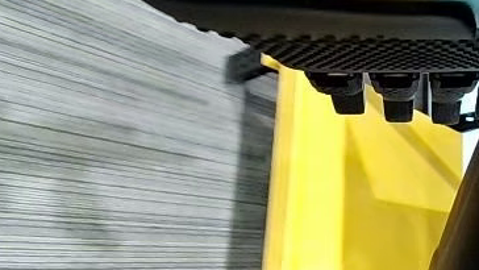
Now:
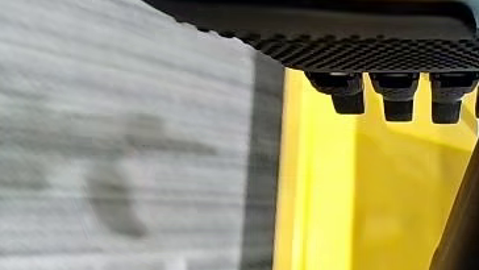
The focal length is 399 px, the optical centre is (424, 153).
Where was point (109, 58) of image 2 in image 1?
[96, 129]
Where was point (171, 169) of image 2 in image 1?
[153, 241]
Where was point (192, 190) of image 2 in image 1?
[174, 263]
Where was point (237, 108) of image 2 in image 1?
[225, 173]
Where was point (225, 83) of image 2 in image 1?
[214, 148]
